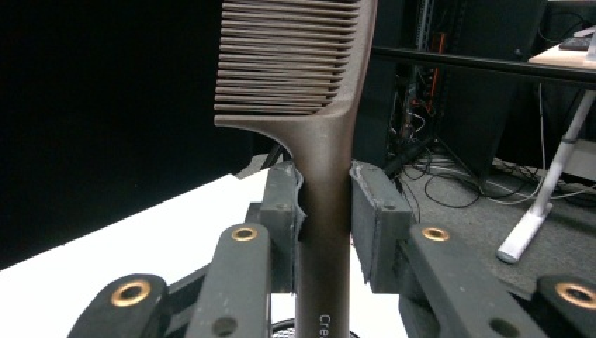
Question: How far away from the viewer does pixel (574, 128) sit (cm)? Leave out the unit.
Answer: 111.0

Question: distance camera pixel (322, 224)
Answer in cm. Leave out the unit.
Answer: 9.4

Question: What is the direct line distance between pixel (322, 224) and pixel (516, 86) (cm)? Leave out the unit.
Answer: 145.0

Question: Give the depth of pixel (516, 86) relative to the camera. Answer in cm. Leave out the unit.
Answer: 120.6

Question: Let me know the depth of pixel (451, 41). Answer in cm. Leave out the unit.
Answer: 163.2

